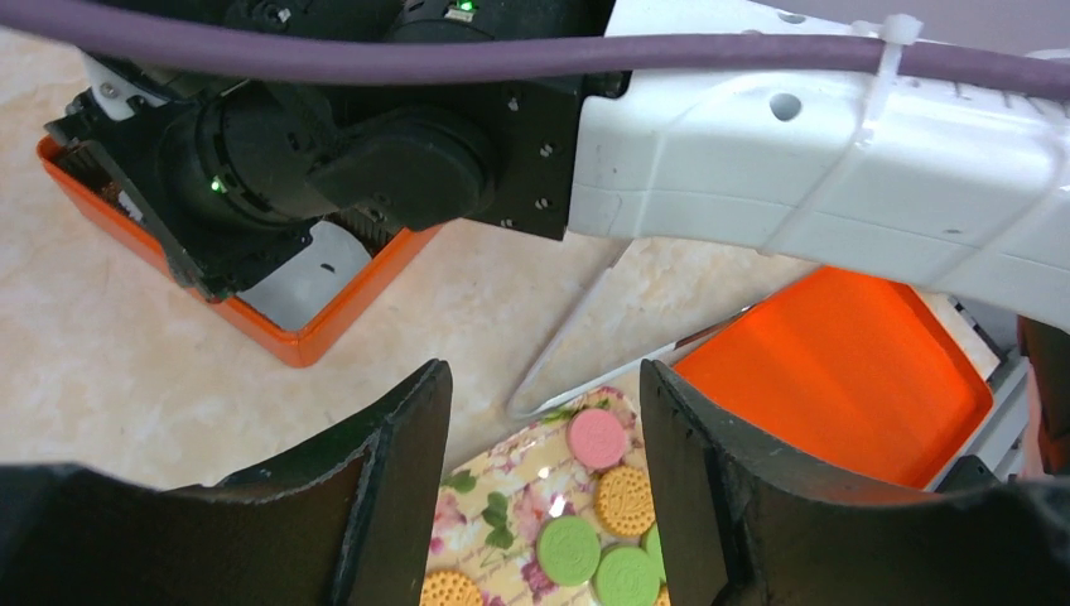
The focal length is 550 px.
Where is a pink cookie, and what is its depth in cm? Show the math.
Pixel: (596, 432)
Edge pixels: (583, 411), (610, 467)
Apparent size = √((610 - 583)² + (467 - 411)²) = 62 px
Actual size ≈ 4.5 cm
Depth = focal length × actual size / apparent size = 550 × 4.5 / 62 = 39.9 cm
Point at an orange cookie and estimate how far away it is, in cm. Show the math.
Pixel: (622, 495)
Edge pixels: (624, 466), (624, 537)
Apparent size = 537 - 466 = 71 px
Actual size ≈ 4.8 cm
Depth = focal length × actual size / apparent size = 550 × 4.8 / 71 = 37.2 cm
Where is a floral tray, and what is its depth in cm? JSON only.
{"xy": [521, 485], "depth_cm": 38.3}
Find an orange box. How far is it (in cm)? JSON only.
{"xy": [837, 366], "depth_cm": 51.2}
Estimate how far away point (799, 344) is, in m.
0.509
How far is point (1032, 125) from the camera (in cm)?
12.3
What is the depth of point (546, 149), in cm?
13.7
